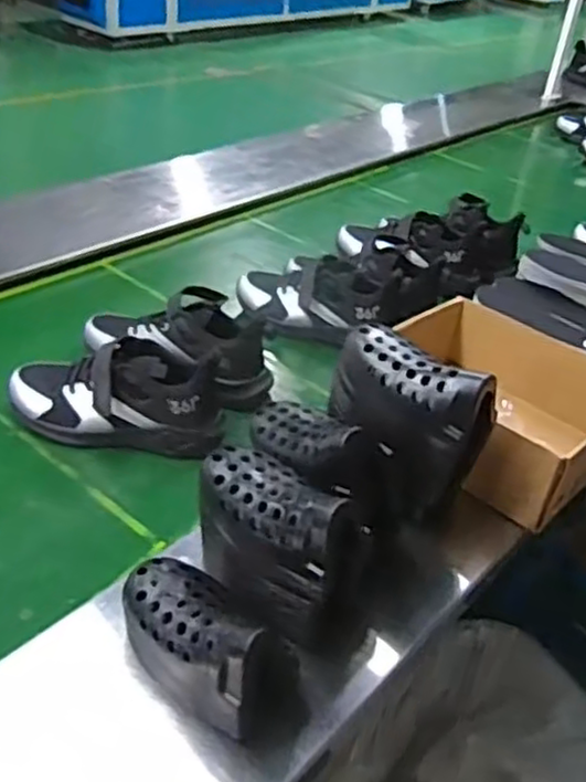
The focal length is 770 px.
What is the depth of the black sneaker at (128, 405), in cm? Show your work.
Opposite edges: (7, 384), (221, 407)
Actual size across the view ≈ 24.3 cm
Size in the image = √((221 − 7)² + (407 − 384)²) = 215 px
Distance = focal length × actual size / size in the image = 770 × 24.3 / 215 = 87.0 cm
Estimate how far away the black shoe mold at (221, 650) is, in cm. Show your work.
Opposite edges: (128, 574), (281, 707)
Actual size across the view ≈ 15.6 cm
Size in the image = √((281 − 128)² + (707 − 574)²) = 203 px
Distance = focal length × actual size / size in the image = 770 × 15.6 / 203 = 59.2 cm
